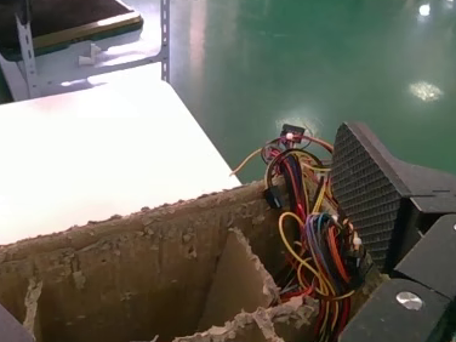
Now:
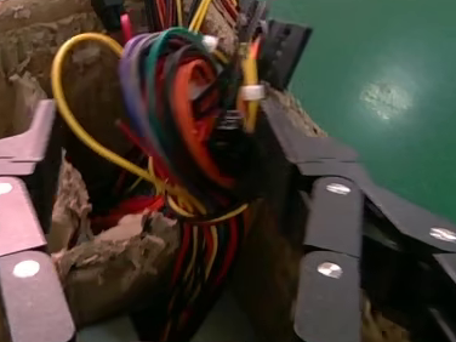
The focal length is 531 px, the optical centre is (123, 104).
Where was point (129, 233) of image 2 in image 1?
[297, 302]
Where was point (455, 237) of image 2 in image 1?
on the gripper
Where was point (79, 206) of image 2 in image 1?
[274, 288]
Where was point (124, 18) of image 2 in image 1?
[282, 200]
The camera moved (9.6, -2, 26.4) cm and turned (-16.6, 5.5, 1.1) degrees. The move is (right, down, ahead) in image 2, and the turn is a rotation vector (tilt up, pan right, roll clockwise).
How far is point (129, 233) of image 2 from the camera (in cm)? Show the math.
In image 1: (297, 302)
Lens distortion: small
With the camera's turn undone = (297, 302) rotated by (16.6, -5.5, -1.1) degrees = (235, 134)
Parallax in x = 235 − 129 = 106 px
Pixels from centre = 235 − 123 = 112 px
Depth = (focal length × move right − pixels from centre × move ahead) / parallax = (531 × 9.6 − 112 × 26.4) / 106 = (5097.6 − 2956.8) / 106 = 2140.8 / 106 = 20.2 cm
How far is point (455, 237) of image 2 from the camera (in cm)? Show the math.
In image 1: it moves with the camera, so can't triangulate
Estimated depth ≈ 9.6 cm
